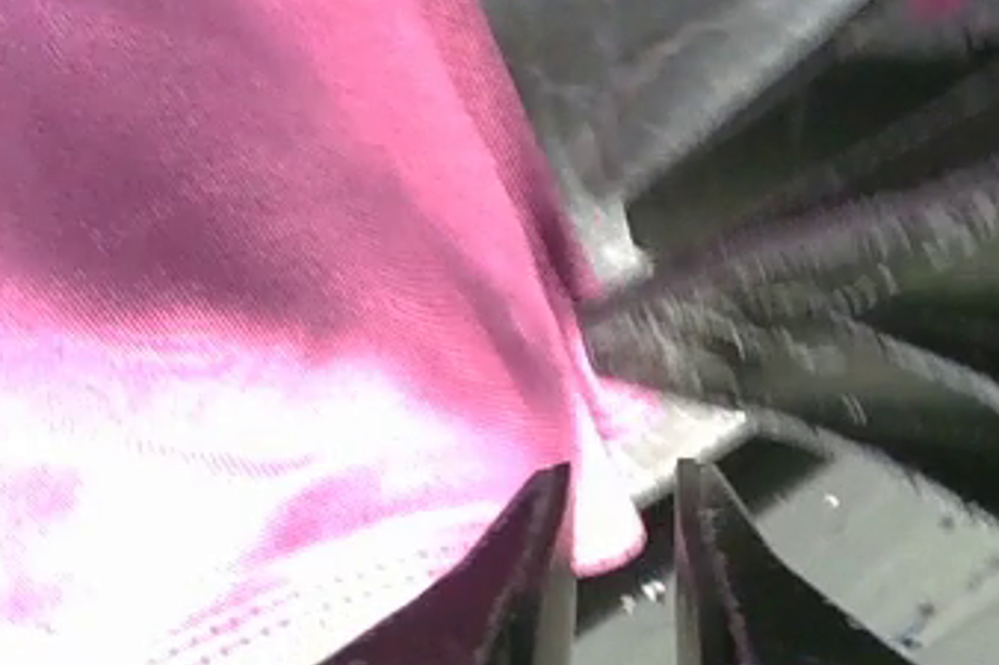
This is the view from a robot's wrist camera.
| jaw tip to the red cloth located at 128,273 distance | 64 millimetres |
